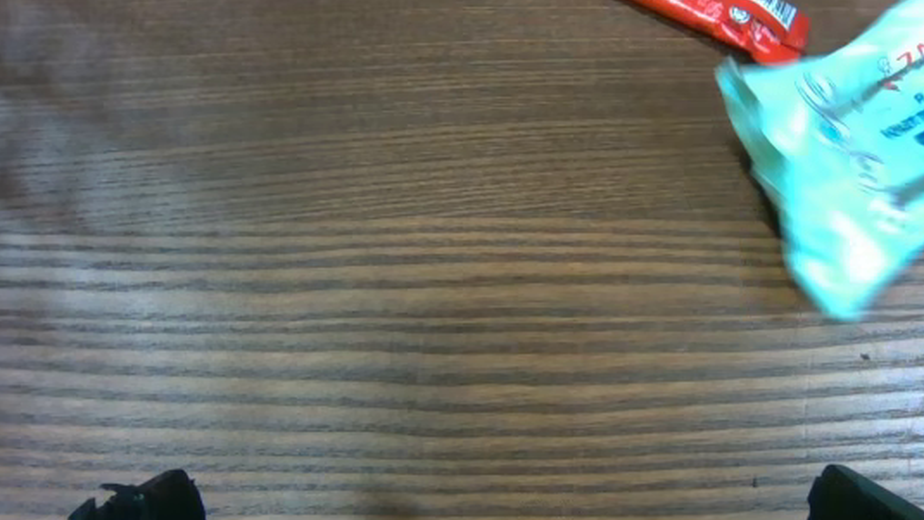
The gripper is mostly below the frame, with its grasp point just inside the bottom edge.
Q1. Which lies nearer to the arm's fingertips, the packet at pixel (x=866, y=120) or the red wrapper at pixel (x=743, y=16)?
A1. packet

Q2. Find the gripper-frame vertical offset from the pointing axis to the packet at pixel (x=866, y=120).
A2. 4.6 cm up

